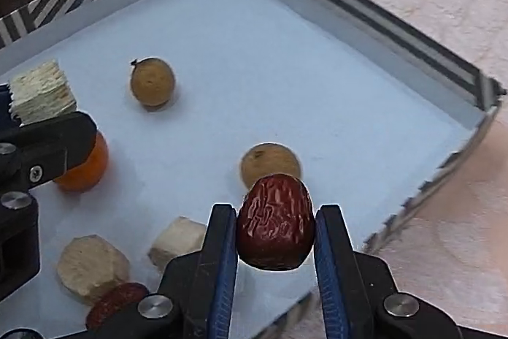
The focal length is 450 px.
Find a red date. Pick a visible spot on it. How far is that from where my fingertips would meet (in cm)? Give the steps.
Where the fingertips would meet: pixel (270, 230), depth ≈ 12.9 cm
Red date: pixel (273, 228), depth ≈ 11.6 cm
Forward = object depth − fingertip depth = 11.6 − 12.9 = -1.3 cm
Right of the fingertips ≈ 0.1 cm
Down from the fingertips ≈ -0.4 cm
Distance = √(forward² + right² + down²) = √((-1.3)² + 0.1² + (-0.4)²) = 1.4 cm
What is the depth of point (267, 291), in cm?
16.6
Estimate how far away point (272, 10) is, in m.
0.283
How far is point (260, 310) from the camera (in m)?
0.161
